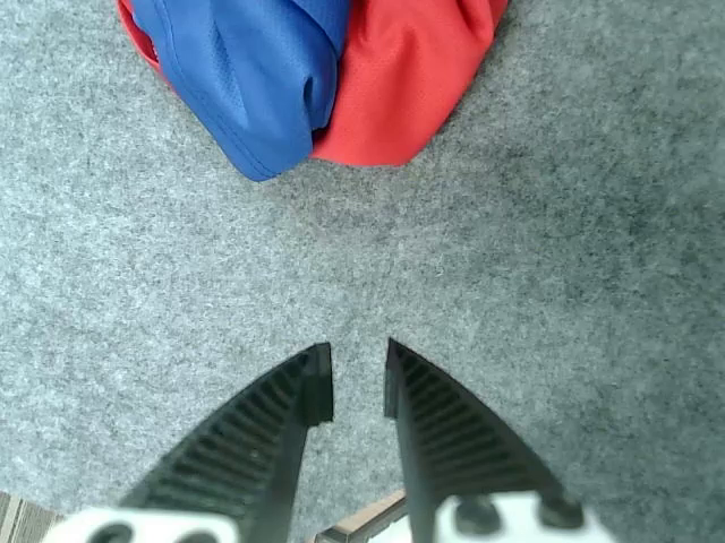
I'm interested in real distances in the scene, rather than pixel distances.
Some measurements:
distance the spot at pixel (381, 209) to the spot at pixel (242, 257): 6.7 cm
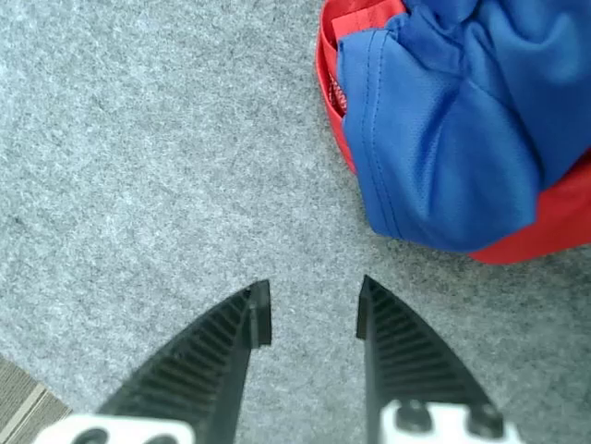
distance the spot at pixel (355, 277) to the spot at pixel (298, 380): 6.7 cm
